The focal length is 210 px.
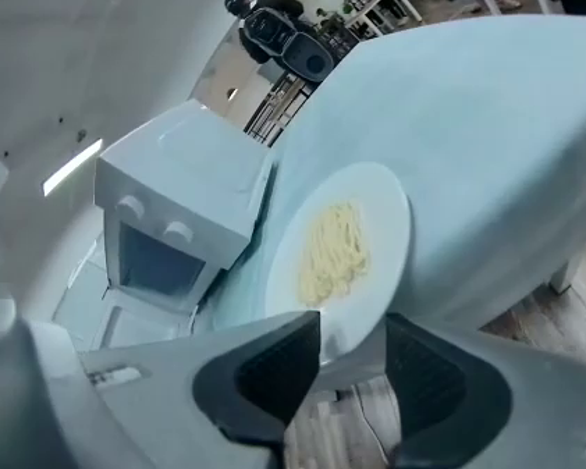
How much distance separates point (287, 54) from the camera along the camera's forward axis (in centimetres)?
145.1

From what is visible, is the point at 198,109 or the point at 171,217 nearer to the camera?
the point at 171,217

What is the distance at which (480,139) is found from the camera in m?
0.076

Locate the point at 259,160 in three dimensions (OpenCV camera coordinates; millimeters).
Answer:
(-77, -157, 448)

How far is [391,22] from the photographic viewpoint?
2.527 metres

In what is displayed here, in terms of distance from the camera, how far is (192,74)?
295.7cm

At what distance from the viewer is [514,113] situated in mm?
59

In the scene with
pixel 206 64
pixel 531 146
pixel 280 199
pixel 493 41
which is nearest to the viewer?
pixel 531 146

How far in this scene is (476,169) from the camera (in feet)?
0.247

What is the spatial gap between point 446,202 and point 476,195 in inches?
0.66

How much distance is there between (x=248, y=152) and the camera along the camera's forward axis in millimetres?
441

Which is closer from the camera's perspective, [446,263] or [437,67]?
[446,263]

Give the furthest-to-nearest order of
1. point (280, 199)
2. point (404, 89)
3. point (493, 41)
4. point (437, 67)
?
point (280, 199) → point (404, 89) → point (437, 67) → point (493, 41)

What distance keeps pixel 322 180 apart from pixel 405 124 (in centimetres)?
11.6

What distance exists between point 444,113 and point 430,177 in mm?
57

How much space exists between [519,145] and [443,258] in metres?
0.069

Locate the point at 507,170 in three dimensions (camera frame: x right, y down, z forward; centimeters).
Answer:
(9.6, -2.7, 6.0)

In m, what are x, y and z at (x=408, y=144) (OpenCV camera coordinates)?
(0.083, -0.067, 0.130)

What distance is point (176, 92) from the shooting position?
10.311 ft

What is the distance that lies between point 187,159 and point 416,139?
1.060ft

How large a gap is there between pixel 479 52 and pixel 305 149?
0.300 meters

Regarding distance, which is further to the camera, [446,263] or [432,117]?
[432,117]

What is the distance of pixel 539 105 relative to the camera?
0.149 feet
